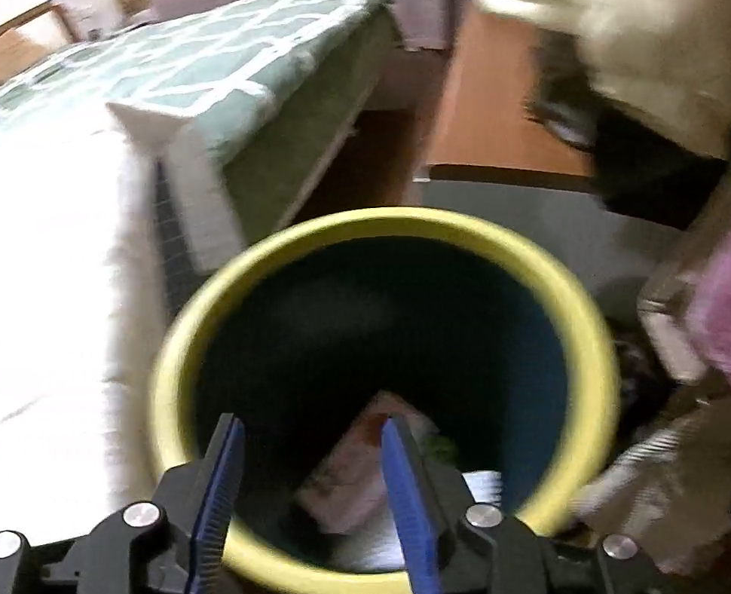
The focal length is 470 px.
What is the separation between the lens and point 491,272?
0.281 metres

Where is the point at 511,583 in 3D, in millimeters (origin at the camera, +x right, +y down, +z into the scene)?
(24, 43, 59)

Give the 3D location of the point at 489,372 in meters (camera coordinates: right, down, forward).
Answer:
(0.088, 0.052, 0.317)

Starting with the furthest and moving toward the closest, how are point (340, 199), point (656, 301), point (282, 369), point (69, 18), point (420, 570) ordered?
1. point (69, 18)
2. point (340, 199)
3. point (282, 369)
4. point (656, 301)
5. point (420, 570)

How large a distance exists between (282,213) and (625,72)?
1001mm

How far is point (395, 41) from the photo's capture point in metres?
1.929

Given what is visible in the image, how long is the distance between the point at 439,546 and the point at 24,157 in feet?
1.679

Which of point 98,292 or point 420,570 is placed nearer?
point 420,570

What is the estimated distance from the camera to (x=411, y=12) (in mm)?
2402

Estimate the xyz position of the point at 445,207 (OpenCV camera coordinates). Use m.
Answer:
(0.108, -0.119, 0.606)

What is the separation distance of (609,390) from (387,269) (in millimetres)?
170

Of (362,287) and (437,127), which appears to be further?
(437,127)

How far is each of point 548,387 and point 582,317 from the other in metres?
0.049

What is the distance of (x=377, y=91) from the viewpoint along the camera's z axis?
230.5cm

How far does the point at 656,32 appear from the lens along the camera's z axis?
0.498ft

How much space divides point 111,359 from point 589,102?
60.3 centimetres

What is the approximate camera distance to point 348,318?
33.6cm

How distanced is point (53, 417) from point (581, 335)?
0.255 m

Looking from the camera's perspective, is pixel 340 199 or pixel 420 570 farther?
pixel 340 199

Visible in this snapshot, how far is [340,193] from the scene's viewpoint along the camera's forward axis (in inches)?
66.91

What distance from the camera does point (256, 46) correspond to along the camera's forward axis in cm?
116.0

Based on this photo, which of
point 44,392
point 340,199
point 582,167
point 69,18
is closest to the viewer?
point 44,392

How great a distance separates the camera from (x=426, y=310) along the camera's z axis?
325mm
